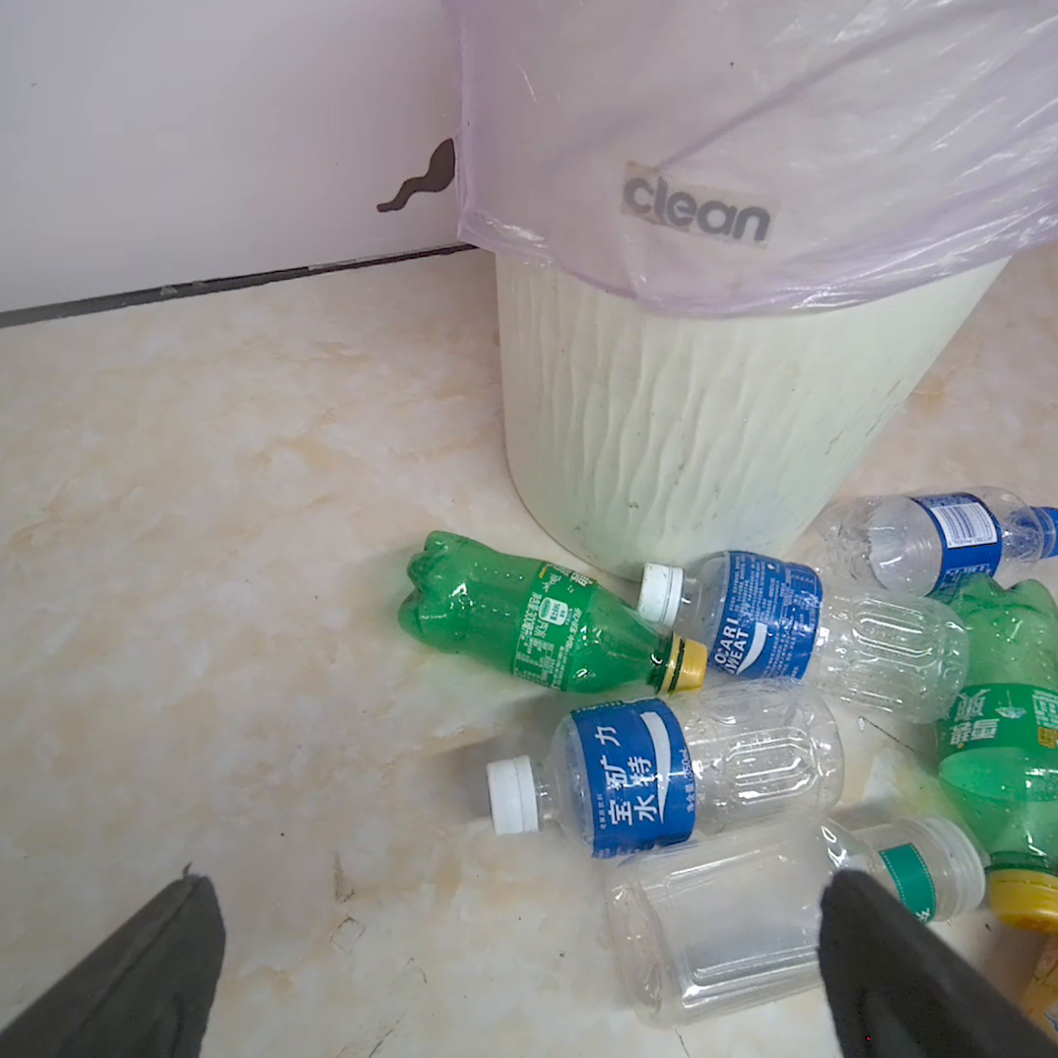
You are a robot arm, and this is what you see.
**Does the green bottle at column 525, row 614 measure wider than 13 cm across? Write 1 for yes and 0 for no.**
0

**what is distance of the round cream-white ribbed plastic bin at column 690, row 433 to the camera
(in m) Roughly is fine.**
approximately 0.30 m

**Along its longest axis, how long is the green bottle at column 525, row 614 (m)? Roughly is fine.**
approximately 0.16 m

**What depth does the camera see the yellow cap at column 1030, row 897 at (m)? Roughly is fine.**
approximately 0.29 m

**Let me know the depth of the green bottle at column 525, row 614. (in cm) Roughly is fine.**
approximately 33 cm

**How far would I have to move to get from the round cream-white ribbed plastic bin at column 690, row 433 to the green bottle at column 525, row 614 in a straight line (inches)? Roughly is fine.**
approximately 4 in

